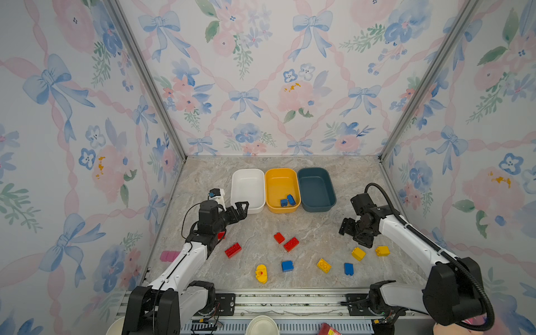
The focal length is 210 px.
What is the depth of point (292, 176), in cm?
108.8
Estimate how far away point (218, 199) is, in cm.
77.9
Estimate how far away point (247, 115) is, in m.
1.058
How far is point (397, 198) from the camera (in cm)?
110.5
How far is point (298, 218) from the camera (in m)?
0.986
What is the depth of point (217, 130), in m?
1.128
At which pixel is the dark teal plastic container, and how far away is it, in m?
(317, 192), 1.066 m
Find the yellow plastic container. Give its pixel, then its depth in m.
(282, 191), 1.060 m
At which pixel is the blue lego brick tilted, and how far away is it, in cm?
(291, 201), 100.2 cm
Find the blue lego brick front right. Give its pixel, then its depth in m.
(348, 267), 0.842 m
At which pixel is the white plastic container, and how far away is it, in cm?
(244, 181), 114.2 cm
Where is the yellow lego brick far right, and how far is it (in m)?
(381, 250), 0.854 m
